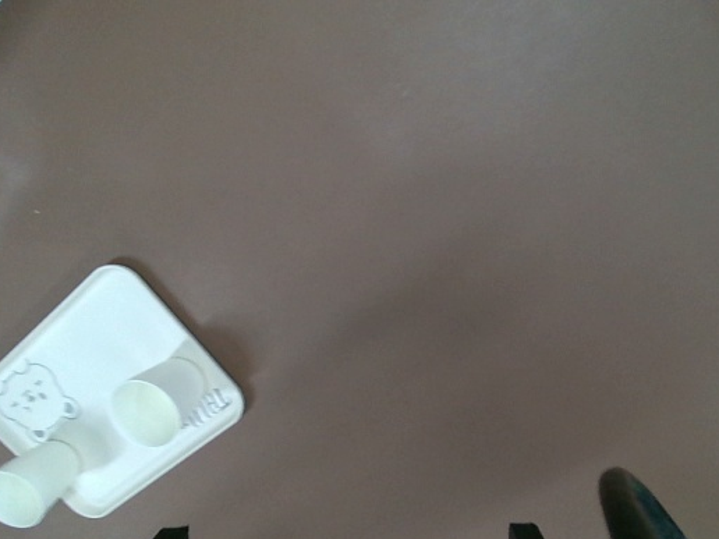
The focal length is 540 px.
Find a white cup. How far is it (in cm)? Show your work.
Pixel: (21, 490)
Edges: (17, 458), (47, 511)
Size in the image = sqrt((47 - 17)^2 + (511 - 458)^2) = 61 px
True size: about 6.9 cm
Depth = focal length * true size / size in the image = 540 * 6.9 / 61 = 61.1 cm
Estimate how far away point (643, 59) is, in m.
0.441
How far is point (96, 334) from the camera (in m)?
0.604
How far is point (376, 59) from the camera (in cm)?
46.8
